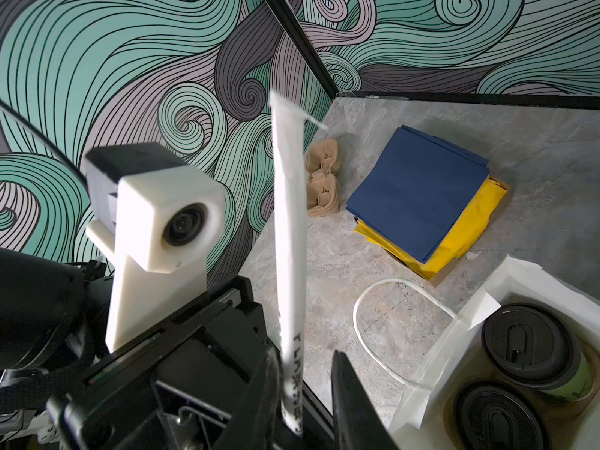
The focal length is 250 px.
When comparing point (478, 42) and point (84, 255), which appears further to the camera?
point (84, 255)

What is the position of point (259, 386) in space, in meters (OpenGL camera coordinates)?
(-0.012, -0.044, -0.075)

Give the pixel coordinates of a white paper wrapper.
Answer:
(287, 233)

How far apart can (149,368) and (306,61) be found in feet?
2.895

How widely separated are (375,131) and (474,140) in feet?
0.805

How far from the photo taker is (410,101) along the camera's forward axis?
0.674 meters

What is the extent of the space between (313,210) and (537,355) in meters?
0.465

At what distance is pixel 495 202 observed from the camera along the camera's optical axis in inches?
17.57

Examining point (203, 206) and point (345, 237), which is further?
point (345, 237)

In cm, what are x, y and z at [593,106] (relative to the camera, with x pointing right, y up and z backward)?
(53.3, 20.2, -45.0)

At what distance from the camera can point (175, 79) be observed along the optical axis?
1.939 feet

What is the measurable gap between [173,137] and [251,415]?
68.7cm

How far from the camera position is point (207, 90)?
641mm

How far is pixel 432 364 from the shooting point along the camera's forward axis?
24.9 centimetres

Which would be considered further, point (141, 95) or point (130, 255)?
point (141, 95)

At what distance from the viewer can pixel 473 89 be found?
591 mm

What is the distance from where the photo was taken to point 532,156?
1.538ft

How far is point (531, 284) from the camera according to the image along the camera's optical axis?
25.1 cm
